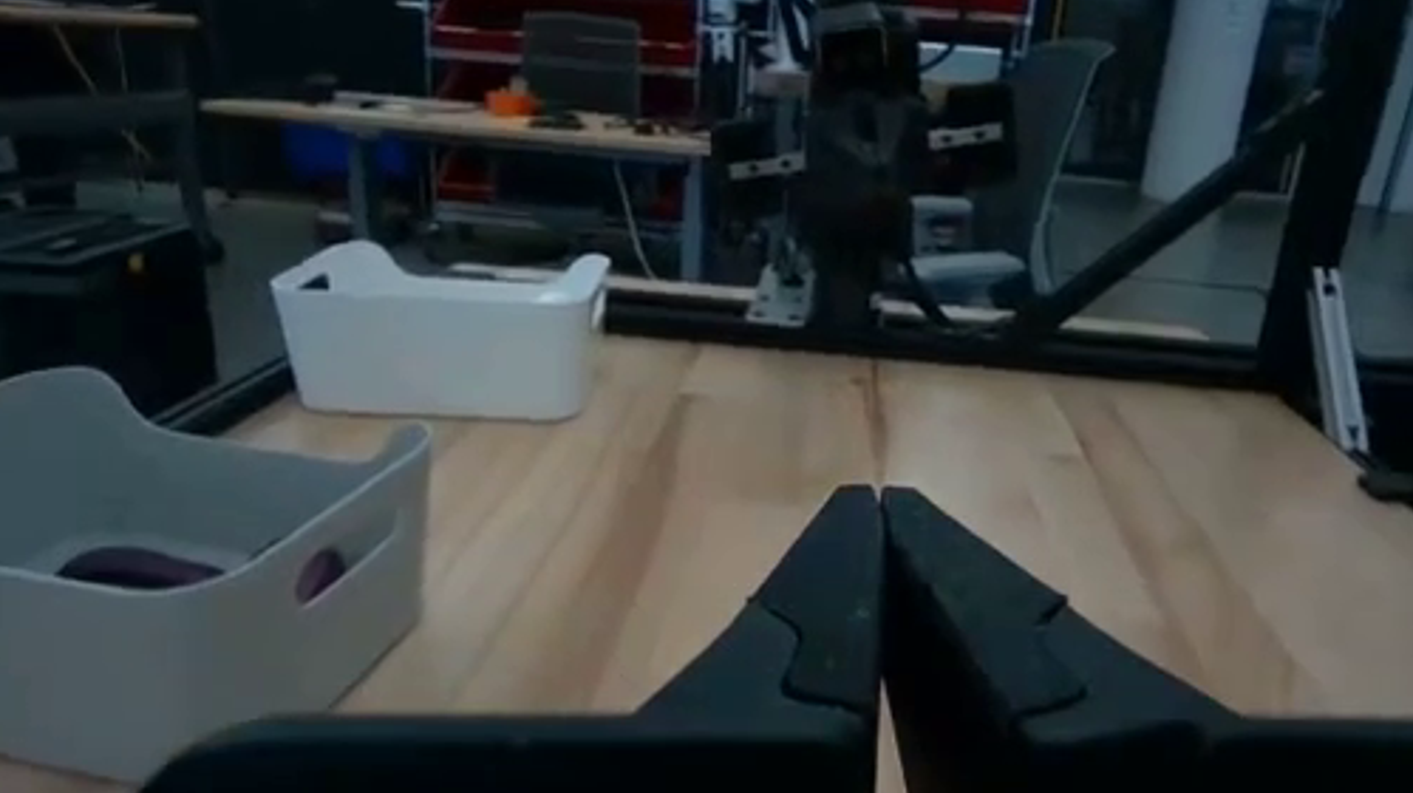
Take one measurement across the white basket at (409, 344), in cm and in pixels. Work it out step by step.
Physical size ≈ 18.2 cm
Edges: (282, 322), (593, 341)
Apparent size = √((593 − 282)² + (341 − 322)²) = 312 px
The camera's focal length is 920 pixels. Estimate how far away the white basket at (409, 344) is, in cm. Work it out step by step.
Distance = focal length × physical size / apparent size = 920 × 18.2 / 312 = 53.7 cm
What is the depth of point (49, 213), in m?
2.322
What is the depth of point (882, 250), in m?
0.736
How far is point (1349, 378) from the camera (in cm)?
67.9
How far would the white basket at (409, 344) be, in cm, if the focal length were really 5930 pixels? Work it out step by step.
Distance = focal length × physical size / apparent size = 5930 × 18.2 / 312 = 345.9 cm
